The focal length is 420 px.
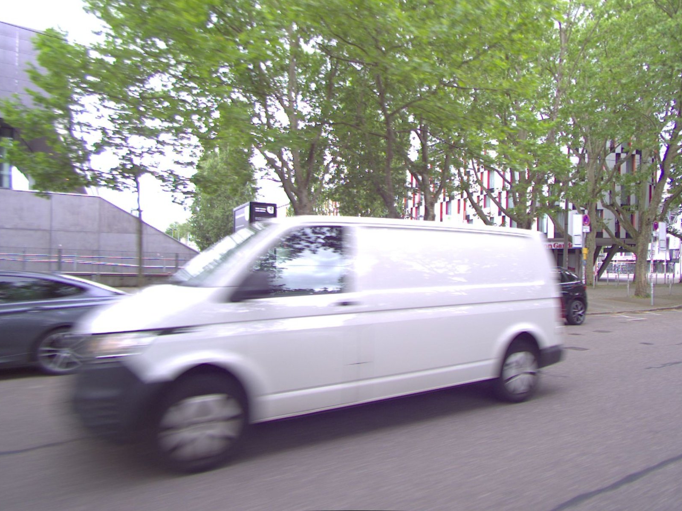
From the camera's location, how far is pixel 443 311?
4.07 metres

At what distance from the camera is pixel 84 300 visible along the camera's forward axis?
6.32 metres

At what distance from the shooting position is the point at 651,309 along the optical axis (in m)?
14.8

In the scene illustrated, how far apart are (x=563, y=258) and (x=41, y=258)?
34.4m

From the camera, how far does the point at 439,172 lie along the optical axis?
22.0 metres

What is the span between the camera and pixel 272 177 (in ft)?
70.9

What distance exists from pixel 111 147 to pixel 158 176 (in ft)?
7.54

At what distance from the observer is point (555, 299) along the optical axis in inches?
194

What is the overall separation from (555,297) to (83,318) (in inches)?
256

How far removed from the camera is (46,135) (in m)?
16.4

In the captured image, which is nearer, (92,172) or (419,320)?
(419,320)

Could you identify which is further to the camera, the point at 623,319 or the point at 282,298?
the point at 623,319

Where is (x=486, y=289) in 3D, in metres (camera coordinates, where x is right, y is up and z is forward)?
(1.56, -0.35, 4.40)

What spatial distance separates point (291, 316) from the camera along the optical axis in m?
3.38

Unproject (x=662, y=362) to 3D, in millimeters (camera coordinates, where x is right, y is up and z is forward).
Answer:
(5006, -1603, 6305)

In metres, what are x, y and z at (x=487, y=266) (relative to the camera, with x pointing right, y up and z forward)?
(1.60, -0.12, 4.50)

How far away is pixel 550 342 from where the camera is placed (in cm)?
490

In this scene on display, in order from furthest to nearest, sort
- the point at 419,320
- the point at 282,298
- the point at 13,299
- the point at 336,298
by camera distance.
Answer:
the point at 13,299 > the point at 419,320 > the point at 336,298 > the point at 282,298

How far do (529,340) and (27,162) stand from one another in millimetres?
16530

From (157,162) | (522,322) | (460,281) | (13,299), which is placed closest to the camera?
(460,281)

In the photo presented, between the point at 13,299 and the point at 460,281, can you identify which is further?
the point at 13,299

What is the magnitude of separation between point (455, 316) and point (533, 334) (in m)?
1.29

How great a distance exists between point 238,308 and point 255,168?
1951cm
